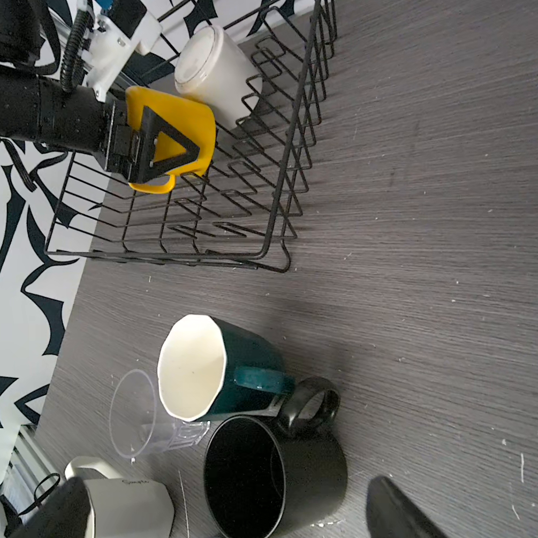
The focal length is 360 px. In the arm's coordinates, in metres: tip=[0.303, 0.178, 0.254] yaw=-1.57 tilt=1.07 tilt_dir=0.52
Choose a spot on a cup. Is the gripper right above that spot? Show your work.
Cup: pixel (246, 386)
Going straight down, the gripper lands at: (459, 468)
Error right in the image ≈ -0.126 m
Error up in the image ≈ 0.055 m
Image right, in the arm's axes = (cos(yaw), sin(yaw)) = (cos(-1.57), sin(-1.57)) = (0.001, -1.000)
Image up, in the arm's axes = (-sin(yaw), cos(yaw)) = (1.000, 0.001)
Move = error right * image right + error up * image up = -0.126 * (0.001, -1.000) + 0.055 * (1.000, 0.001) = (0.055, 0.126) m
Goal = tip + move = (0.303, 0.178) + (0.055, 0.126) = (0.358, 0.304) m
Distance to move = sqrt(0.055^2 + 0.126^2) = 0.137 m
Lined up (within 0.02 m)? 0.137 >= 0.02, so no
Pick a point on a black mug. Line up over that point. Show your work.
Black mug: pixel (285, 475)
Going straight down, the gripper lands at: (459, 468)
Error right in the image ≈ -0.085 m
Error up in the image ≈ -0.005 m
Image right, in the arm's axes = (cos(yaw), sin(yaw)) = (cos(-1.57), sin(-1.57)) = (0.001, -1.000)
Image up, in the arm's axes = (-sin(yaw), cos(yaw)) = (1.000, 0.001)
Move = error right * image right + error up * image up = -0.085 * (0.001, -1.000) + (-0.005) * (1.000, 0.001) = (-0.005, 0.085) m
Goal = tip + move = (0.303, 0.178) + (-0.005, 0.085) = (0.298, 0.263) m
Distance to move = sqrt((-0.005)^2 + 0.085^2) = 0.085 m
Already lined up (within 0.02 m)? 0.085 >= 0.02, so no
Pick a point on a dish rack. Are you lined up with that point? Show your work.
Dish rack: pixel (225, 219)
Going straight down, the gripper lands at: (459, 468)
Error right in the image ≈ -0.220 m
Error up in the image ≈ 0.280 m
Image right, in the arm's axes = (cos(yaw), sin(yaw)) = (cos(-1.57), sin(-1.57)) = (0.001, -1.000)
Image up, in the arm's axes = (-sin(yaw), cos(yaw)) = (1.000, 0.001)
Move = error right * image right + error up * image up = -0.220 * (0.001, -1.000) + 0.280 * (1.000, 0.001) = (0.280, 0.220) m
Goal = tip + move = (0.303, 0.178) + (0.280, 0.220) = (0.583, 0.398) m
Distance to move = sqrt(0.280^2 + 0.220^2) = 0.356 m
Lined up (within 0.02 m)? 0.356 >= 0.02, so no
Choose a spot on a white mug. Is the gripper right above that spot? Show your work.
White mug: pixel (214, 72)
Going straight down, the gripper lands at: (459, 468)
Error right in the image ≈ -0.136 m
Error up in the image ≈ 0.371 m
Image right, in the arm's axes = (cos(yaw), sin(yaw)) = (cos(-1.57), sin(-1.57)) = (0.001, -1.000)
Image up, in the arm's axes = (-sin(yaw), cos(yaw)) = (1.000, 0.001)
Move = error right * image right + error up * image up = -0.136 * (0.001, -1.000) + 0.371 * (1.000, 0.001) = (0.371, 0.136) m
Goal = tip + move = (0.303, 0.178) + (0.371, 0.136) = (0.674, 0.314) m
Distance to move = sqrt(0.371^2 + 0.136^2) = 0.395 m
Lined up (within 0.02 m)? 0.395 >= 0.02, so no
